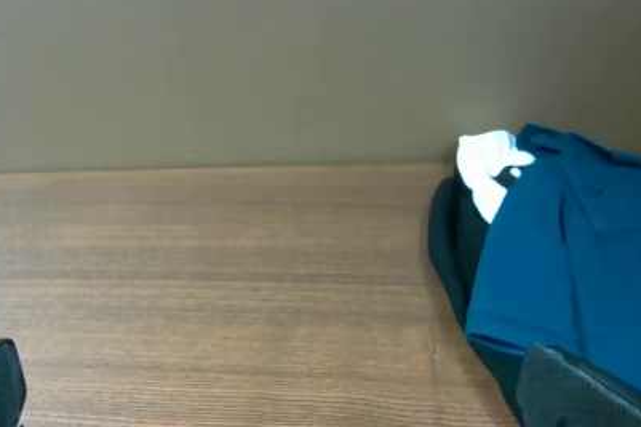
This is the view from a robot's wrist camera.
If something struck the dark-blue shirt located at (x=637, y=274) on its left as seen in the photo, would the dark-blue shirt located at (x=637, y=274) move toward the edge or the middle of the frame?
the edge
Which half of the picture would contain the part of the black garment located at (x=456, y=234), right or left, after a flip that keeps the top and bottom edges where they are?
left
